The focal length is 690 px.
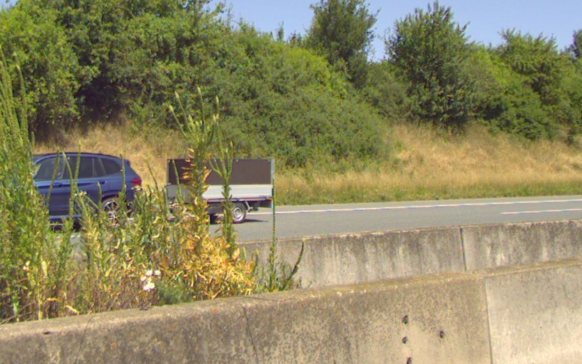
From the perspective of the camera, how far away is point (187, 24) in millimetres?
30810

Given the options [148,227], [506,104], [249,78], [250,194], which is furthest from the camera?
[506,104]

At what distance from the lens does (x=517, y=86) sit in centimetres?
4946

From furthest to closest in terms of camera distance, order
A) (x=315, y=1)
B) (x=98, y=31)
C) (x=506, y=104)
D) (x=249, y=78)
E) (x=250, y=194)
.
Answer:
(x=506, y=104), (x=315, y=1), (x=249, y=78), (x=98, y=31), (x=250, y=194)

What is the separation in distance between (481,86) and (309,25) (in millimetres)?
13661

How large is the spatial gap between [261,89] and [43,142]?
1101 centimetres

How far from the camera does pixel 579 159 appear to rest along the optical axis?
47994 millimetres

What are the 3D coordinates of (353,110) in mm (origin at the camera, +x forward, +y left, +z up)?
(35986, -3051, 3524)

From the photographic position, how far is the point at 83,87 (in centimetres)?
2872

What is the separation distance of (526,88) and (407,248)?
4633 cm

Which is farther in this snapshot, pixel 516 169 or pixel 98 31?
pixel 516 169

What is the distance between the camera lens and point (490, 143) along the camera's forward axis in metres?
44.6

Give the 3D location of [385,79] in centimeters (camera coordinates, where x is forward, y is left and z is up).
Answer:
(4183, -537, 581)

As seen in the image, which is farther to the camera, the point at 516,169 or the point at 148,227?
the point at 516,169

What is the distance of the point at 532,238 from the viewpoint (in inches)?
298

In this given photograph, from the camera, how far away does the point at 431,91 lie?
42153 mm

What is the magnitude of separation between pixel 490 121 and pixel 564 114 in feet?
36.5

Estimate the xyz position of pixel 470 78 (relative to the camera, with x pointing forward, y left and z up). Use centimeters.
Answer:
(4371, -1059, 606)

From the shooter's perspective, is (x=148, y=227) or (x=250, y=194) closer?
(x=148, y=227)

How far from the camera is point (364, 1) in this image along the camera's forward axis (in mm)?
41457

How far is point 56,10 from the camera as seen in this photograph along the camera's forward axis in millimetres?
27480

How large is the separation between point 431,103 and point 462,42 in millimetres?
4105

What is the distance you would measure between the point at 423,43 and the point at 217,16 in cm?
1620
